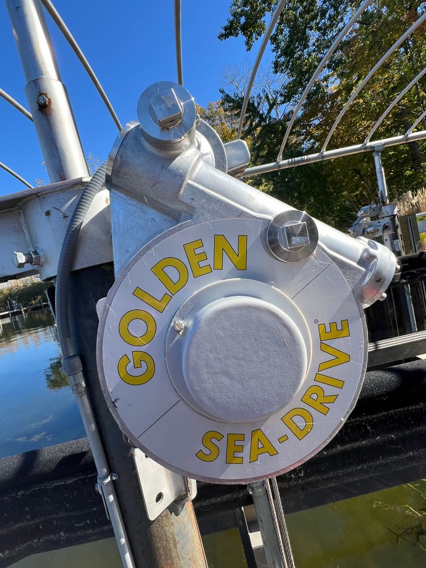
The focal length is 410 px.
the black flexible conduit hose at <69, 260> vs the round metal cap at <242, 359> closest	The round metal cap
the aluminum gearbox housing distance from lens	0.461 meters
camera range to the galvanized metal bracket at <161, 485>	0.594 meters
depth reading for the silver bolt at <292, 236>	0.478 meters
the point at <225, 258> distance to camera	0.484 meters
the point at <256, 407> range from camera	0.470 meters
the point at <328, 359> range from camera	0.499 meters
depth at the point at <50, 83>	0.617 meters
